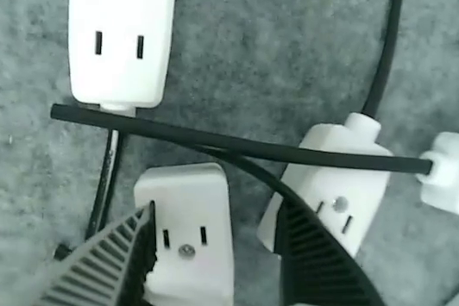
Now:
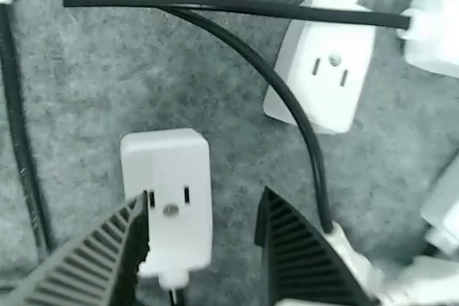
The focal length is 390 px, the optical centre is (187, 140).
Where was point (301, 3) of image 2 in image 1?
[315, 128]
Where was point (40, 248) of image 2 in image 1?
out of view
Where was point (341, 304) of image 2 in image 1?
on the gripper
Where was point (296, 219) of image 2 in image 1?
on the gripper
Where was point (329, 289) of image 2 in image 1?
on the gripper
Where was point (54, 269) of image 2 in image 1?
on the gripper
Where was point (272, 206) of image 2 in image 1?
on the gripper
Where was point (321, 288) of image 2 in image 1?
on the gripper
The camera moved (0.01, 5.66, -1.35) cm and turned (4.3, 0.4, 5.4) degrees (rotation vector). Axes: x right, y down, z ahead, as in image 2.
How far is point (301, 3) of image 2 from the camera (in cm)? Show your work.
Same point in image 1: (315, 128)
Lens distortion: small
With the camera's turn undone = (315, 128) rotated by (-4.3, -0.4, -5.4) degrees = (312, 145)
Shift in y = 145 - 3 = 142 px
Pixels from centre = 145 - 140 = 5 px
Depth = (focal length * move down - pixels from centre * move ahead) / shift = (390 * 5.66 - 5 * (-1.35)) / 142 = (2207.4 - (-6.75)) / 142 = 2214.15 / 142 = 15.6 cm
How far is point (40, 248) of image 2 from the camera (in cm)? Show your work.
Same point in image 1: out of view, so can't triangulate
Estimated depth: about 15.8 cm
